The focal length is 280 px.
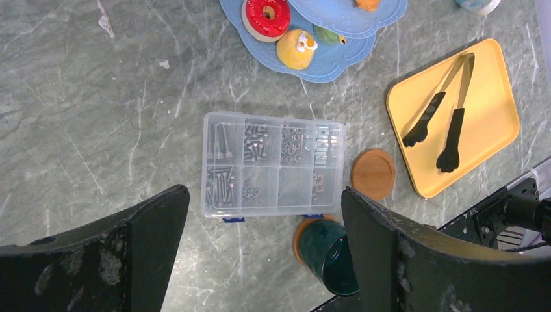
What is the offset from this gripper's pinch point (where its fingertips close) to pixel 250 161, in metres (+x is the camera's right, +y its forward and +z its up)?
(-0.026, 0.223, 0.013)

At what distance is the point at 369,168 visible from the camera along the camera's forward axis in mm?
477

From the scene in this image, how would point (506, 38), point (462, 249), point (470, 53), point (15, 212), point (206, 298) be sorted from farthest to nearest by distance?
point (506, 38) → point (470, 53) → point (206, 298) → point (15, 212) → point (462, 249)

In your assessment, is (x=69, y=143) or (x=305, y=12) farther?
(x=69, y=143)

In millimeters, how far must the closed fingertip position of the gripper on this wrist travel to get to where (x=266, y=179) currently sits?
232

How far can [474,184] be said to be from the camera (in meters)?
0.576

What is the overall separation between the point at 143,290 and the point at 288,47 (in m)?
0.354

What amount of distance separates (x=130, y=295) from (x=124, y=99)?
320 mm

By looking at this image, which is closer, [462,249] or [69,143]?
[462,249]

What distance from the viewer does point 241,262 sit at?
416 millimetres

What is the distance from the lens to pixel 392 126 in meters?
0.496

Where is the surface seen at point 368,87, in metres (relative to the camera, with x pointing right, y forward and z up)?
(0.158, 0.474, 0.119)

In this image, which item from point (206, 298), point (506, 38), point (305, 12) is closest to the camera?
point (305, 12)

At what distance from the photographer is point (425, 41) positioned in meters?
0.512

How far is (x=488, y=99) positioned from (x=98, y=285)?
2.339 feet

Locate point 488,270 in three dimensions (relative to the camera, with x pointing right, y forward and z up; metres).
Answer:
(0.036, 0.047, -0.019)

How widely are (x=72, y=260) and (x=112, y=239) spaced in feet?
0.054

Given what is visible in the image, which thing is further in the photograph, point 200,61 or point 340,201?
point 340,201

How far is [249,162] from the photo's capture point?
0.372 metres

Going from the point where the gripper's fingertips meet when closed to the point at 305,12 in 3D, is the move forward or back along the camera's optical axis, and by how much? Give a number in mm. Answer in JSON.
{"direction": "forward", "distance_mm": 146}

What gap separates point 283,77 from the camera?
42.2cm

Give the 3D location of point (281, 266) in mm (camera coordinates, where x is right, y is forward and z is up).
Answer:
(11, 438, -169)

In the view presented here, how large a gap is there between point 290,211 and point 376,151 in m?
0.195

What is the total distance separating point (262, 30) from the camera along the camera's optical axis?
0.373 metres

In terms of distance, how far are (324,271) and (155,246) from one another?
35.8 centimetres

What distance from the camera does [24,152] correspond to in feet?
1.051

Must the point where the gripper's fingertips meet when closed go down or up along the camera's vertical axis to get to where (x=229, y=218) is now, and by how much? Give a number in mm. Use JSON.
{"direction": "down", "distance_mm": 62}
